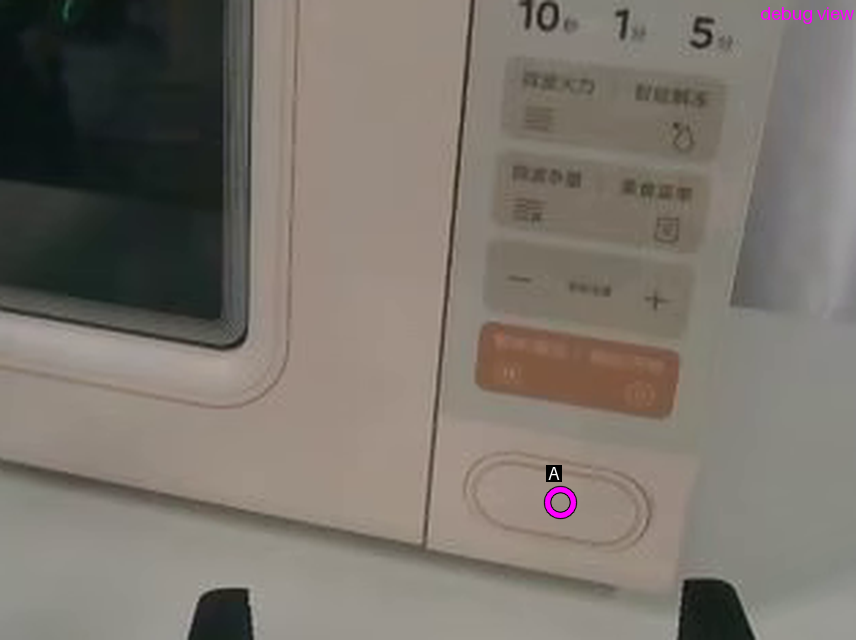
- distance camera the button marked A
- 33.4 cm from the camera.
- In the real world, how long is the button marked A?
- I'd say 5.8 cm.
